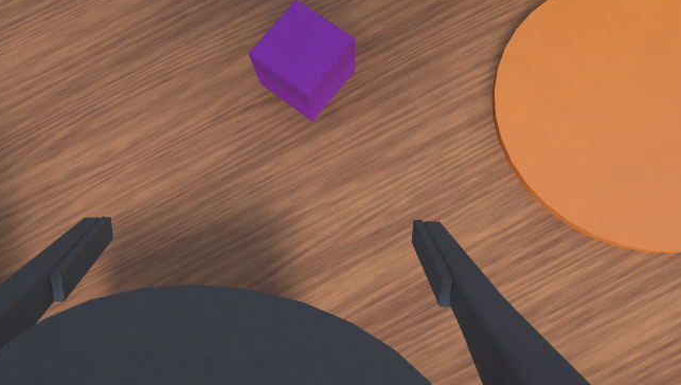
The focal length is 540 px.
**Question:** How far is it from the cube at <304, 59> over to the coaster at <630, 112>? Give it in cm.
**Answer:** About 11.7 centimetres.

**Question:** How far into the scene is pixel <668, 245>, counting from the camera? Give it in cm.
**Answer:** About 18.9 centimetres from the camera.

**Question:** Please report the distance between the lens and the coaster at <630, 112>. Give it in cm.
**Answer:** Somewhere near 20.0 centimetres.

